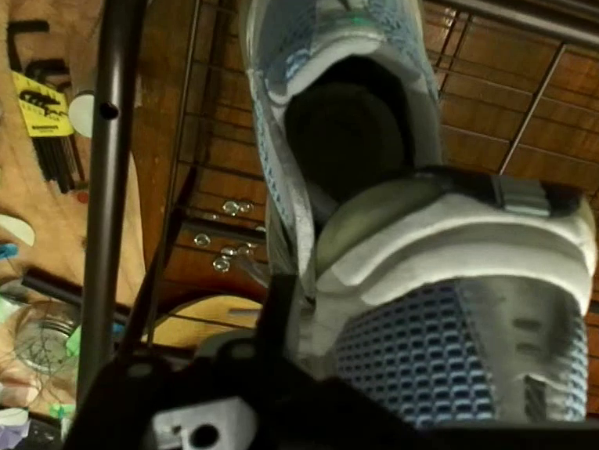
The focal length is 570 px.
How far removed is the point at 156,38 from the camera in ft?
1.99

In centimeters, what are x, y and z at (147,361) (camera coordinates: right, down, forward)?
(-2.9, 2.6, 11.1)

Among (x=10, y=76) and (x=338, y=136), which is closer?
(x=338, y=136)

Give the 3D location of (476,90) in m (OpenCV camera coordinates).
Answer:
(0.198, -0.150, 0.632)

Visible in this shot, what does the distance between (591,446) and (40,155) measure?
0.68m

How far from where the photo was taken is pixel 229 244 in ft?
2.34

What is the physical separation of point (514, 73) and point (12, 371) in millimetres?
772

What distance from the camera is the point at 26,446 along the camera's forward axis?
0.90 meters

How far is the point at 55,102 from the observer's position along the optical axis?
62.6 centimetres

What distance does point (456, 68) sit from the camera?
2.024ft

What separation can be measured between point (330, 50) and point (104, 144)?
0.317ft

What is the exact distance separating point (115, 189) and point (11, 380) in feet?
2.40

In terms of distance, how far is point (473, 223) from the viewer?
0.584ft

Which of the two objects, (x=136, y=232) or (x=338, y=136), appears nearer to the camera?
(x=338, y=136)

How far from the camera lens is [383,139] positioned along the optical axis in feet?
0.80

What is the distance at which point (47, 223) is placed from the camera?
72.0 centimetres

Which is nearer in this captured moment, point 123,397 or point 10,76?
point 123,397

